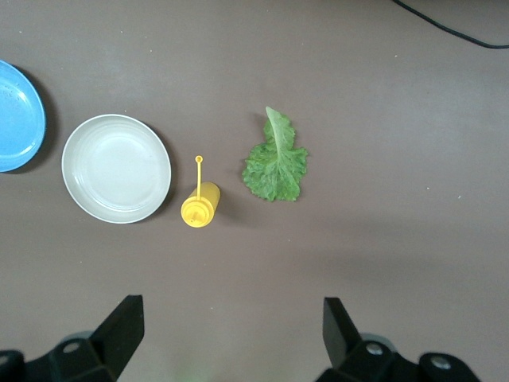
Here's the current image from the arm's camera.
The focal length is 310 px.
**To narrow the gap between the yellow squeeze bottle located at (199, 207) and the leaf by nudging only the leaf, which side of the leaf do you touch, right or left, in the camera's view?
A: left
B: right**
B

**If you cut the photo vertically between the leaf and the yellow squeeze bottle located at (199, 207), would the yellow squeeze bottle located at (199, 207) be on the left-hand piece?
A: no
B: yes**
B

